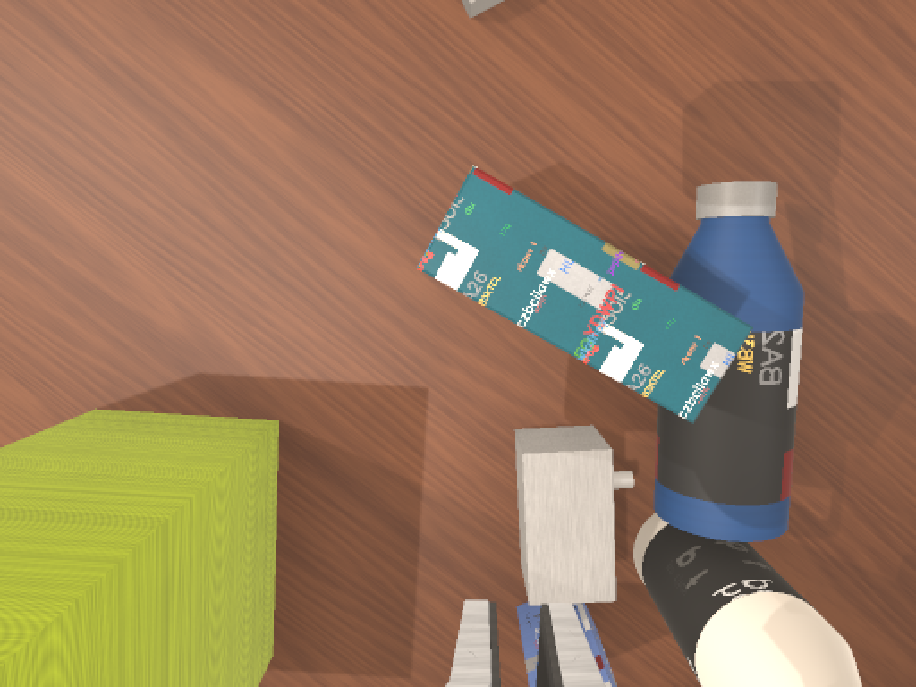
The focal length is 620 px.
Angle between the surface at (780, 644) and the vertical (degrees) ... 23
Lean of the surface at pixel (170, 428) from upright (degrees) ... 0
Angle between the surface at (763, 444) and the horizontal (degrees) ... 9
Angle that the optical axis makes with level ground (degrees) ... 82
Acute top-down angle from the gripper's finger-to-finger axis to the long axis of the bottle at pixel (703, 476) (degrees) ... 88
